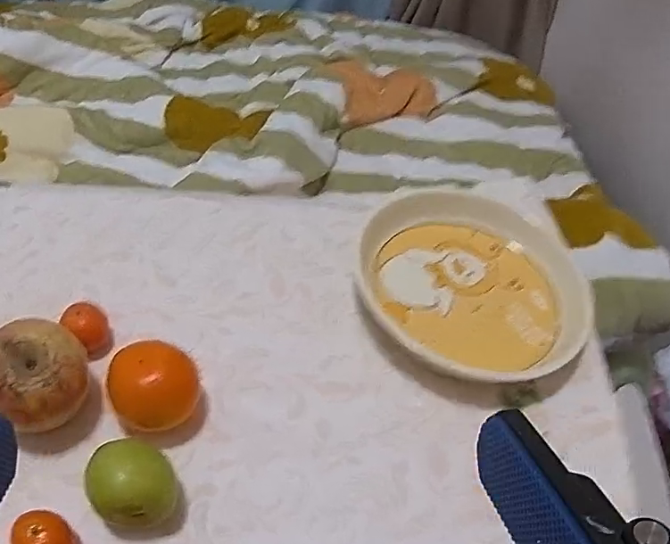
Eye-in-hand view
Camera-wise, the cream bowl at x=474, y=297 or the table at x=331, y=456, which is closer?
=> table
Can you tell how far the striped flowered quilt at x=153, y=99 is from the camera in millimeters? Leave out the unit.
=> 855
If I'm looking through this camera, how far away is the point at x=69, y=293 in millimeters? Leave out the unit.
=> 385
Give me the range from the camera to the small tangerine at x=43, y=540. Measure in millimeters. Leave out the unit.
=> 234
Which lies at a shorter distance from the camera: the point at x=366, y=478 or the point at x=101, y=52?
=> point at x=366, y=478
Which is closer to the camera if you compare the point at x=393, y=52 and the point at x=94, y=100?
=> point at x=94, y=100
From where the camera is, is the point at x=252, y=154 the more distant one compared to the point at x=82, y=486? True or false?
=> True
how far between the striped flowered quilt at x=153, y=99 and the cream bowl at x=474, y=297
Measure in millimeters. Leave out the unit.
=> 667
